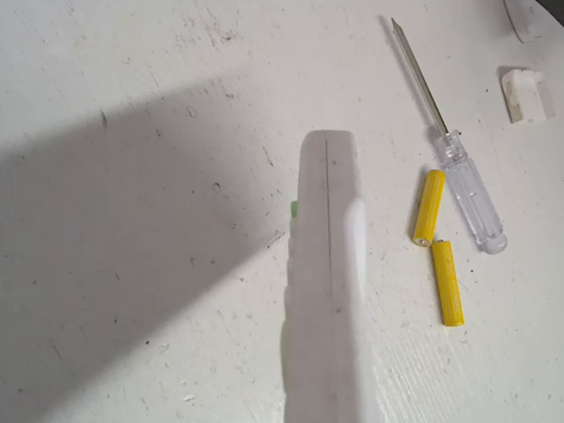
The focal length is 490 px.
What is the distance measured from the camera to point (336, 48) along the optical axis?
0.323 m

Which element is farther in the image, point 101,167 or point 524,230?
point 524,230

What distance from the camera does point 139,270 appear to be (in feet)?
0.699

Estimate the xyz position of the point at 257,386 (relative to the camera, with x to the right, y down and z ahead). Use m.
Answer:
(-0.010, 0.073, 0.221)

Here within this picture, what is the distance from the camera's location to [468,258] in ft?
1.066

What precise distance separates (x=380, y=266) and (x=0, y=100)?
0.653 ft

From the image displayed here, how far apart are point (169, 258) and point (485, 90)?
1.004 feet

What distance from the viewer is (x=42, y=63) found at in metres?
0.222

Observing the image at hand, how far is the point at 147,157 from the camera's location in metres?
0.232

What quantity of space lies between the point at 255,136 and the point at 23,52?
111 mm

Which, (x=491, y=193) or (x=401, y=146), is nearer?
(x=401, y=146)

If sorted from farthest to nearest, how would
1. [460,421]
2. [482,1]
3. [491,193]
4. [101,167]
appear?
[482,1], [491,193], [460,421], [101,167]

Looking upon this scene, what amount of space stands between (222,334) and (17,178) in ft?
0.332

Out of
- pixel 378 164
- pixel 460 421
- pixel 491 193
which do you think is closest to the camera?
pixel 460 421

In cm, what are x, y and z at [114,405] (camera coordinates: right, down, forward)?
(-6.2, 6.8, 19.2)

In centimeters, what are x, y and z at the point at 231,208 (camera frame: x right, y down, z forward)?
(-2.3, -0.1, 24.4)

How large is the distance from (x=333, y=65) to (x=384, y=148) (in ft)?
0.197

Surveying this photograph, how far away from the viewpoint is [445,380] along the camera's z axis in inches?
11.03

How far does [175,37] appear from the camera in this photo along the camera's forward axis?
0.858 feet

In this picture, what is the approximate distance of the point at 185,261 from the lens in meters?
0.224

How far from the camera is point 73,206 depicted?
0.209 m

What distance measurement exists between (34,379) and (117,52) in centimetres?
13.9
